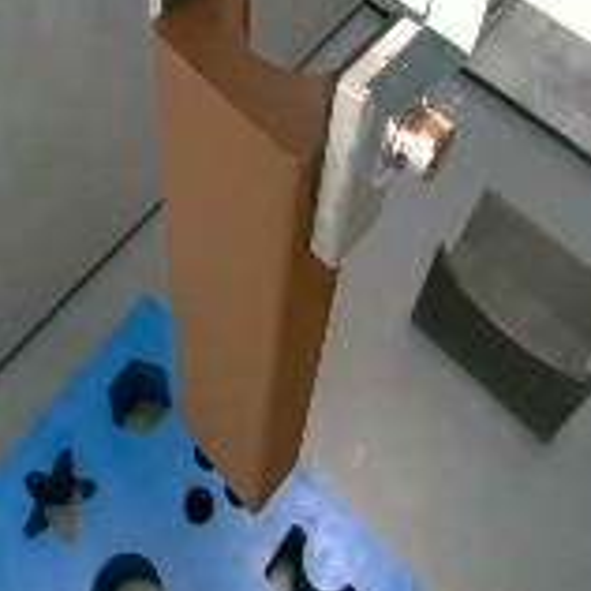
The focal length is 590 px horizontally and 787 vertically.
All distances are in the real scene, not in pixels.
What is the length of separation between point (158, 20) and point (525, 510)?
0.393 m

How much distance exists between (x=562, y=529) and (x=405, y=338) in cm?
14.5

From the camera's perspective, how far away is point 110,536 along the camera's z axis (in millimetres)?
343

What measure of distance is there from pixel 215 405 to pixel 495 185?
42.2 centimetres

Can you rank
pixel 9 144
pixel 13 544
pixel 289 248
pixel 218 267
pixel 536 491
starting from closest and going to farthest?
1. pixel 289 248
2. pixel 218 267
3. pixel 13 544
4. pixel 9 144
5. pixel 536 491

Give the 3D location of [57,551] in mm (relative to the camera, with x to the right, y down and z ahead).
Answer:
(-140, 114, 336)

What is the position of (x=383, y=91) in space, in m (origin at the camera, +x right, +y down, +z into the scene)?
(0.016, -0.028, 0.107)

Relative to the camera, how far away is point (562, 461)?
45.6cm

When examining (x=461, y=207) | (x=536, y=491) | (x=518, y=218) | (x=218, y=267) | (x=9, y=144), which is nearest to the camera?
(x=218, y=267)

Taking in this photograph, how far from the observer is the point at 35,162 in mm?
430

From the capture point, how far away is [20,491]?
0.346 metres

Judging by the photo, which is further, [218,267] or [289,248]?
[218,267]

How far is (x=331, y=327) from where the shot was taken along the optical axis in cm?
47.9

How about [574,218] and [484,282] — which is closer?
[484,282]

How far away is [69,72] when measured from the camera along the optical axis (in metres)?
0.441

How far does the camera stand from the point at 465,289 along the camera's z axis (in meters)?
0.434

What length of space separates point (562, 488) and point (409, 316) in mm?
141

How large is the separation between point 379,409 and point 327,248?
1.114ft

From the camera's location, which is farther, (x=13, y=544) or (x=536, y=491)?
(x=536, y=491)

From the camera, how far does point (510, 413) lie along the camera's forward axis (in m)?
0.467

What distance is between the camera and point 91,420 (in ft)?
1.215

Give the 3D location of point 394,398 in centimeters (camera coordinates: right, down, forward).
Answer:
(7.4, 5.8, 46.0)

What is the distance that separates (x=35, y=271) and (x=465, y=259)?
0.353 m
